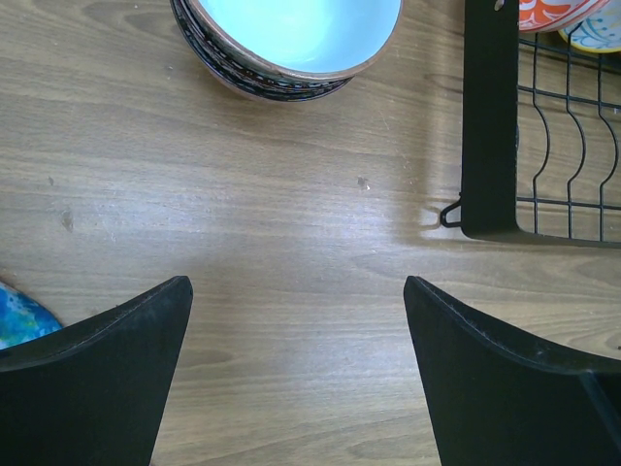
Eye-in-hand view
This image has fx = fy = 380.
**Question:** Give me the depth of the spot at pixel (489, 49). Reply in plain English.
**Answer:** Looking through the camera, the spot at pixel (489, 49) is about 10.0 in away.

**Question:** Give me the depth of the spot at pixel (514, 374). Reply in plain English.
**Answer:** Looking through the camera, the spot at pixel (514, 374) is about 2.7 in away.

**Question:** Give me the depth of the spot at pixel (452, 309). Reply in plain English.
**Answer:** Looking through the camera, the spot at pixel (452, 309) is about 4.2 in away.

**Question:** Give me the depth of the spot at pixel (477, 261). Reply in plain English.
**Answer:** Looking through the camera, the spot at pixel (477, 261) is about 12.1 in away.

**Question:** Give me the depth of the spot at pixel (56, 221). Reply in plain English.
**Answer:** Looking through the camera, the spot at pixel (56, 221) is about 8.7 in away.

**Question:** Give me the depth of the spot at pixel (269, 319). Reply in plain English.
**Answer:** Looking through the camera, the spot at pixel (269, 319) is about 10.1 in away.

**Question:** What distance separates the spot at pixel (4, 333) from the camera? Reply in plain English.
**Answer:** The distance from the camera to the spot at pixel (4, 333) is 7.7 in.

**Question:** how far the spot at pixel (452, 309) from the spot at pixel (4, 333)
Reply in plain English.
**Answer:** The estimated distance from the spot at pixel (4, 333) to the spot at pixel (452, 309) is 8.8 in.

